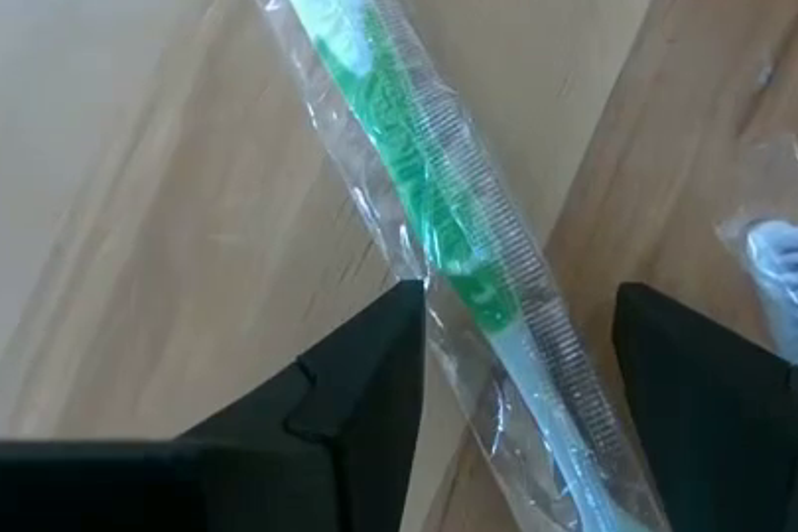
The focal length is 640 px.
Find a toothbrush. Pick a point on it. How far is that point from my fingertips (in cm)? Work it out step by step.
Where the fingertips would meet: at (521, 321), depth ~ 11.0 cm
Toothbrush: at (473, 235), depth ~ 9.8 cm
Ahead = object depth - fingertip depth = 9.8 - 11.0 = -1.2 cm
Right of the fingertips ~ -0.8 cm
Down from the fingertips ~ -1.5 cm
Total distance = sqrt(ahead**2 + right**2 + down**2) = sqrt((-1.2)**2 + (-0.8)**2 + (-1.5)**2) = 2.1 cm
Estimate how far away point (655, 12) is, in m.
0.101
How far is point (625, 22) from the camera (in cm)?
10.1
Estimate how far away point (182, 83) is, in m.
0.109
